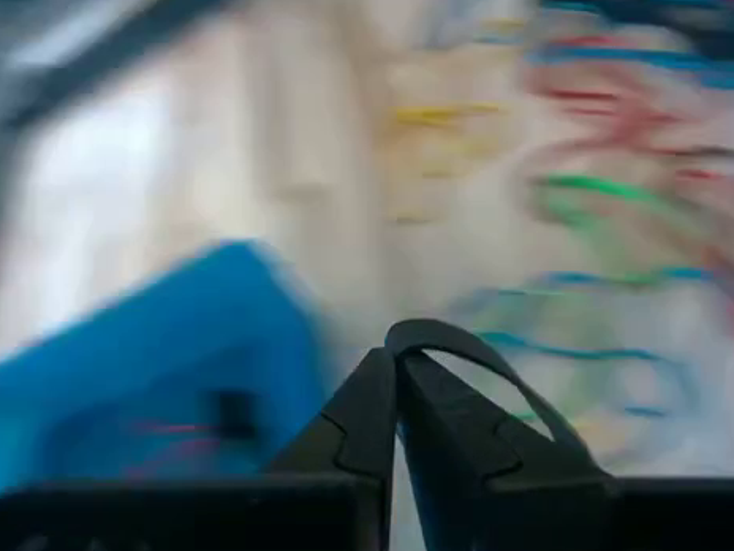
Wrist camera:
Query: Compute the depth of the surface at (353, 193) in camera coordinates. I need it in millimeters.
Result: The surface at (353, 193) sits about 320 mm away.
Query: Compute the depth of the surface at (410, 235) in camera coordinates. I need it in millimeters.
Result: The surface at (410, 235) sits about 288 mm away.
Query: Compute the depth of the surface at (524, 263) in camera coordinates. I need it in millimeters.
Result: The surface at (524, 263) sits about 251 mm away.
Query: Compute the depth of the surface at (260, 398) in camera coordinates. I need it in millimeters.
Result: The surface at (260, 398) sits about 281 mm away.
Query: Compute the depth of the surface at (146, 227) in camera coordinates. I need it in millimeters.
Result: The surface at (146, 227) sits about 401 mm away.
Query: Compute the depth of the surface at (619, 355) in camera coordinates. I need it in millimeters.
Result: The surface at (619, 355) sits about 214 mm away.
